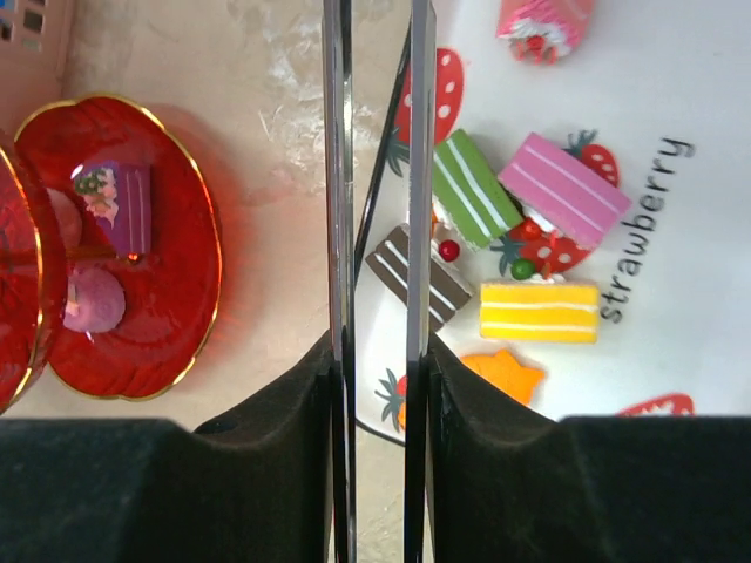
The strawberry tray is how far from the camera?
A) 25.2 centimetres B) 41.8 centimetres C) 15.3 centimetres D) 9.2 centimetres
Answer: A) 25.2 centimetres
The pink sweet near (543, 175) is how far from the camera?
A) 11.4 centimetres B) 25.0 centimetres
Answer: B) 25.0 centimetres
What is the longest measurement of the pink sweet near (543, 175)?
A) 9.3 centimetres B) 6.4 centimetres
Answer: B) 6.4 centimetres
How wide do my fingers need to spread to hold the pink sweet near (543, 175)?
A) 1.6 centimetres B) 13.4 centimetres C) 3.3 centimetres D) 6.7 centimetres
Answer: C) 3.3 centimetres
